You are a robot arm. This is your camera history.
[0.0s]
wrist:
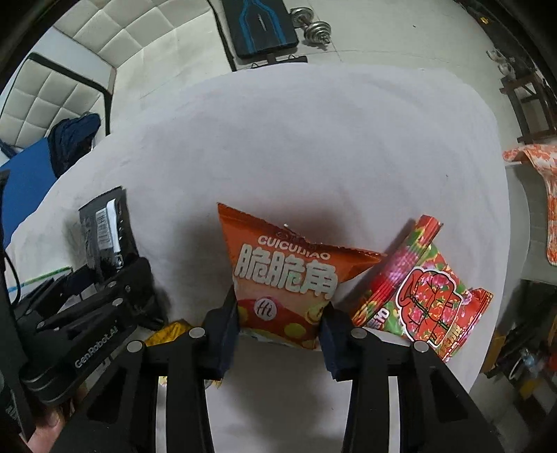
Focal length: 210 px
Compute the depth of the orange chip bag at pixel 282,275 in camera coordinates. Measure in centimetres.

9.2 centimetres

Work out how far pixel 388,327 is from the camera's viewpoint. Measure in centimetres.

10.5 centimetres

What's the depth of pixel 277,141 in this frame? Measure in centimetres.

11.9 centimetres

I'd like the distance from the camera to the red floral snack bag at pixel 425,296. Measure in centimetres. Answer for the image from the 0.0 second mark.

10.2 centimetres

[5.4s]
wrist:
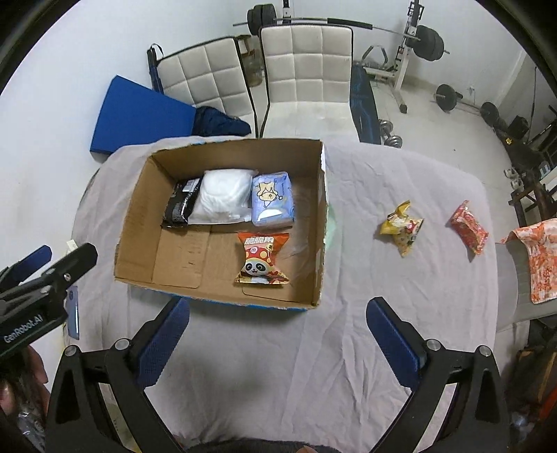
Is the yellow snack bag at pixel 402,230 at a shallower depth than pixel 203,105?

yes

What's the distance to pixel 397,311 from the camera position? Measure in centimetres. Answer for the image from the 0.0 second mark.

10.4 centimetres

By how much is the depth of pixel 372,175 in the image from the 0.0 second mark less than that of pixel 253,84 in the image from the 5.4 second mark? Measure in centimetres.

148.4 centimetres

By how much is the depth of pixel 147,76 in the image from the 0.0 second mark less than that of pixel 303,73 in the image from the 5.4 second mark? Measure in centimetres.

33.2 centimetres

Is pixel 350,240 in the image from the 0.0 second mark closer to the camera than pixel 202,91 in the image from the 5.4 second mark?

yes

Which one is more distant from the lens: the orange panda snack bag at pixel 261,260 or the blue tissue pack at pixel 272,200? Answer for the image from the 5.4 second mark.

the blue tissue pack

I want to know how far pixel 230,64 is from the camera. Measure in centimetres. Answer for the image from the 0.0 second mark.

38.7 centimetres

